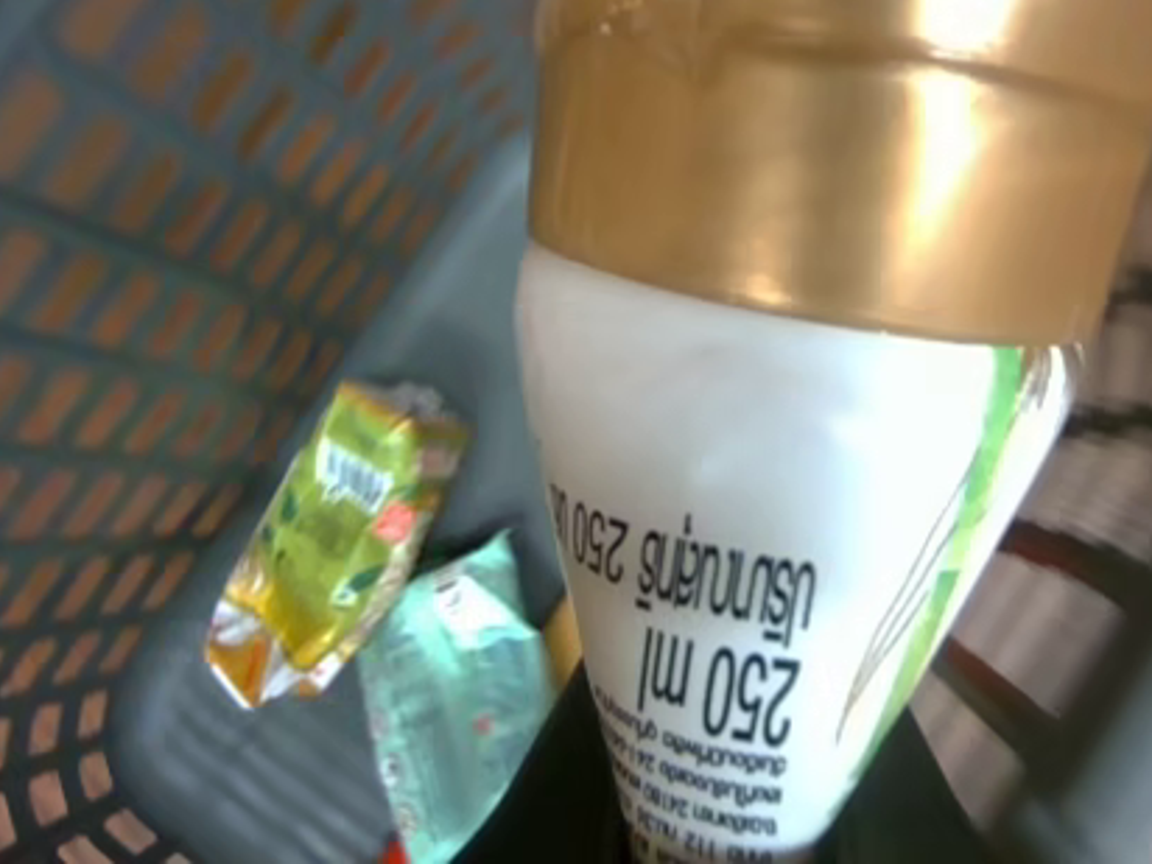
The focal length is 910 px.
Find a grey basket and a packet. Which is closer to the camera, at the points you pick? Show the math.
Grey basket: at (171, 65), depth ≈ 24.2 cm
Packet: at (325, 560), depth ≈ 36.3 cm
Depths: 24.2 < 36.3
Answer: grey basket
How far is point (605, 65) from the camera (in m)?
0.06
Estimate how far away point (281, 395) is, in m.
0.38
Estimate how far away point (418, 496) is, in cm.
36.4
